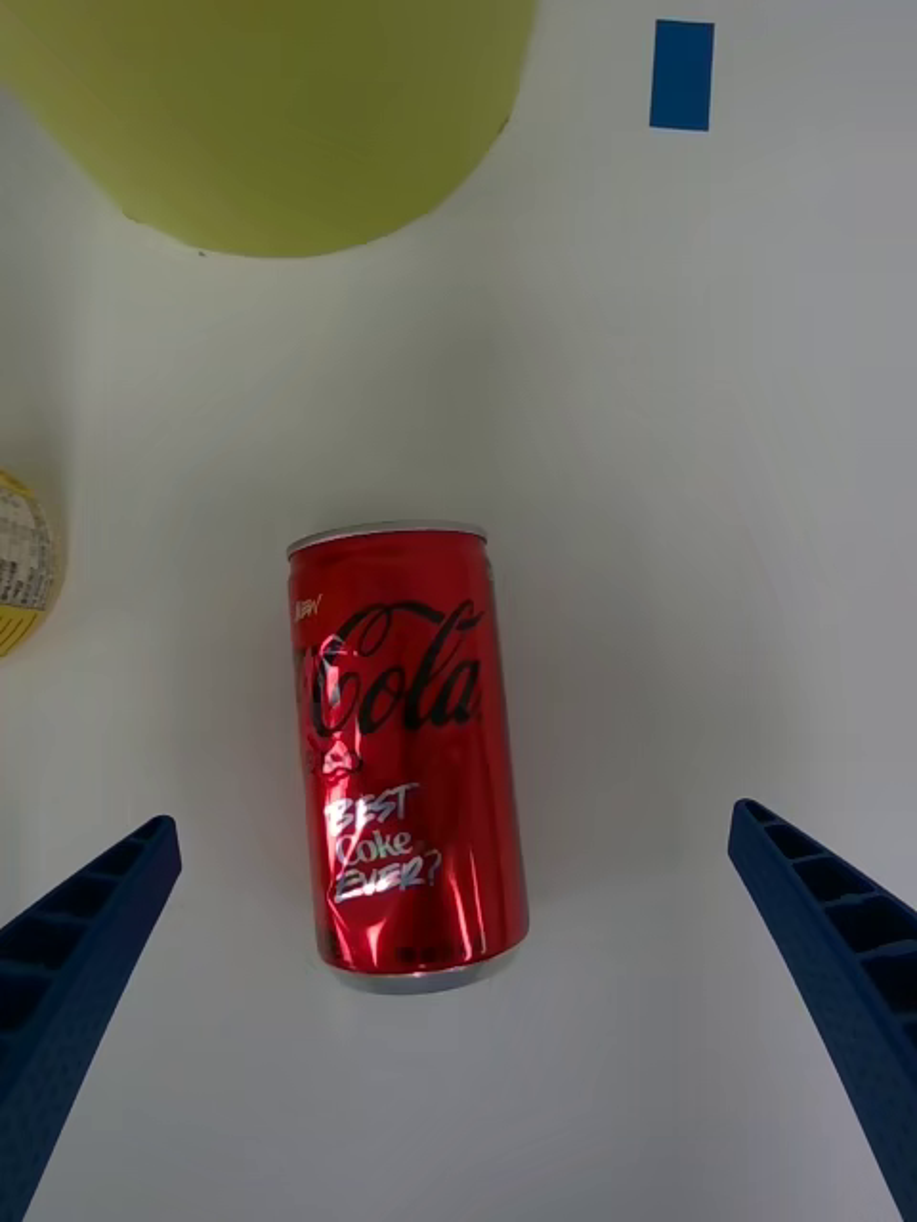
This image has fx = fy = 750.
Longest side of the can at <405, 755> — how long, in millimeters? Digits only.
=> 99
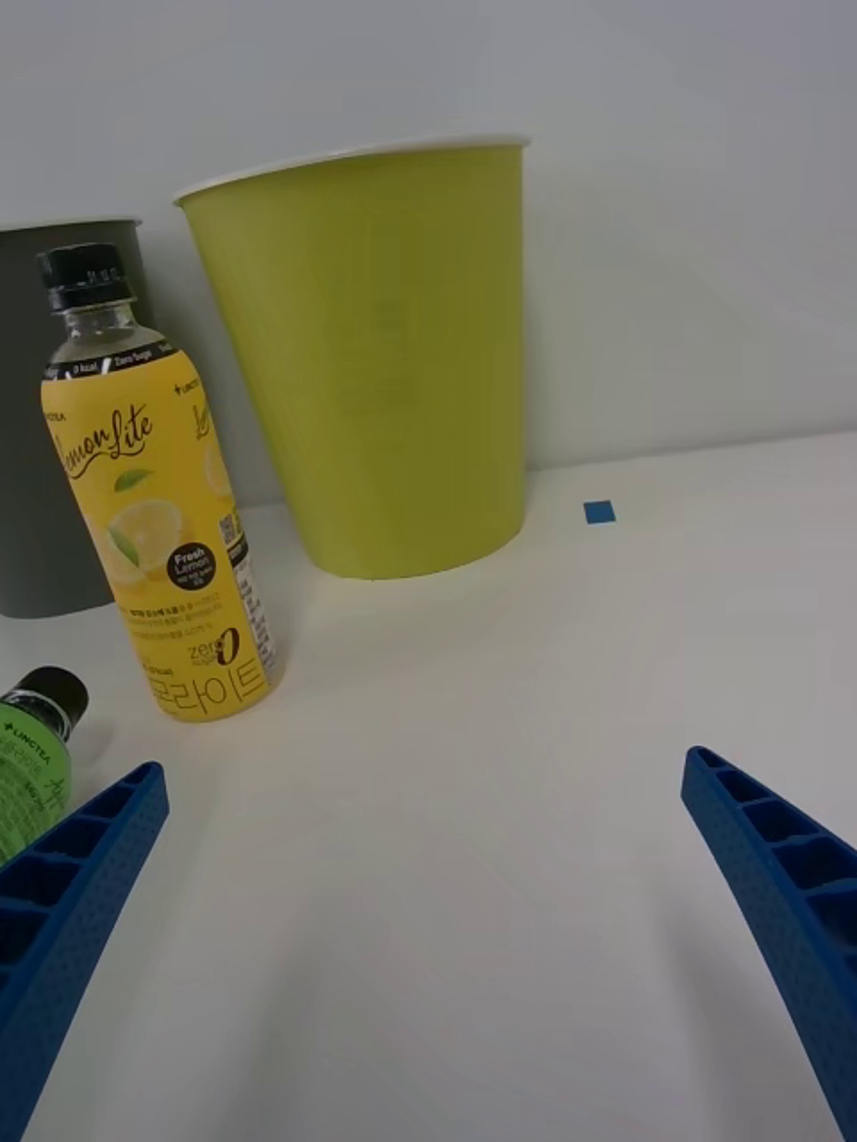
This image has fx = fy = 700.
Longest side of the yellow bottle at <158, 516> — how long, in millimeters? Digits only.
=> 204
